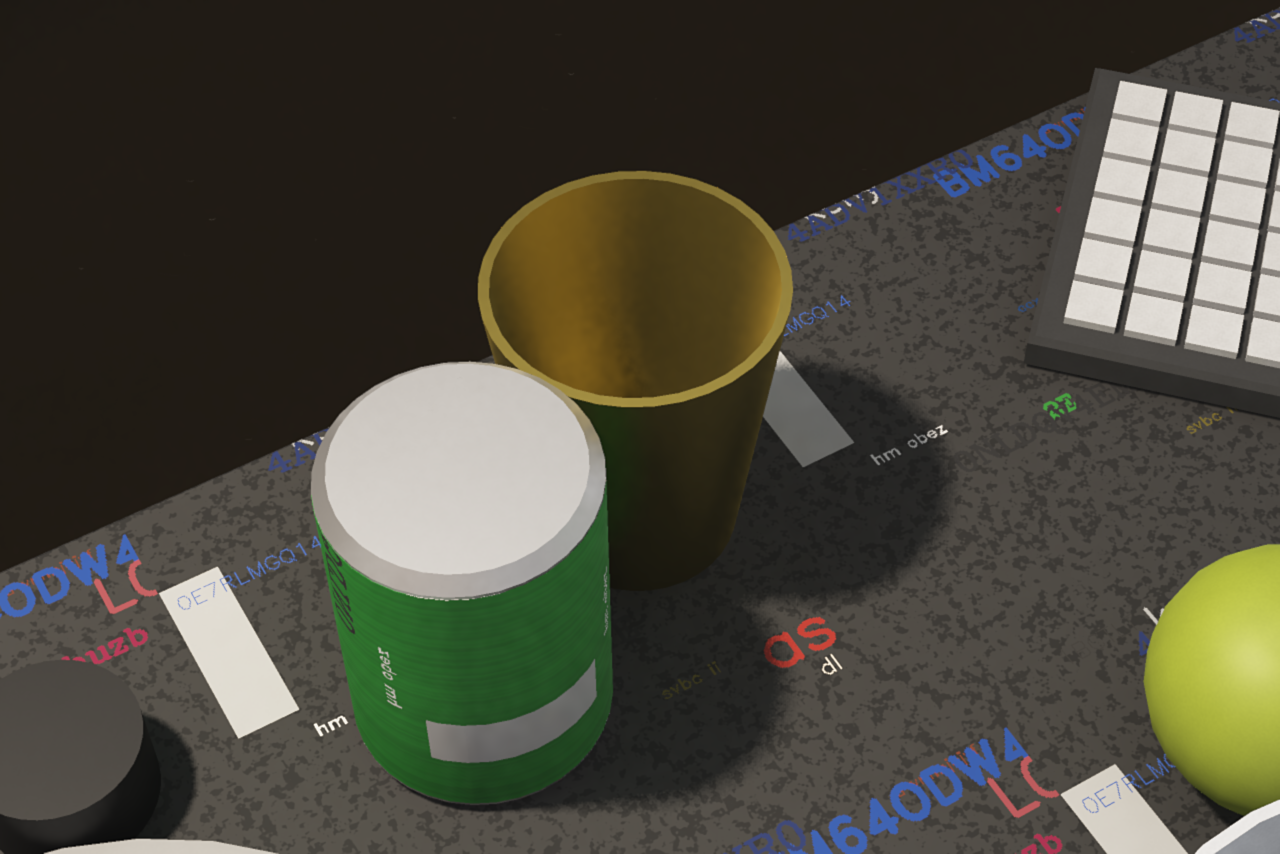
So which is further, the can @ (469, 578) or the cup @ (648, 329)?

the cup

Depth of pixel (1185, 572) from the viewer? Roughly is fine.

around 69 centimeters

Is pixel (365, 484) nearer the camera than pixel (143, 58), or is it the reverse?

pixel (365, 484)

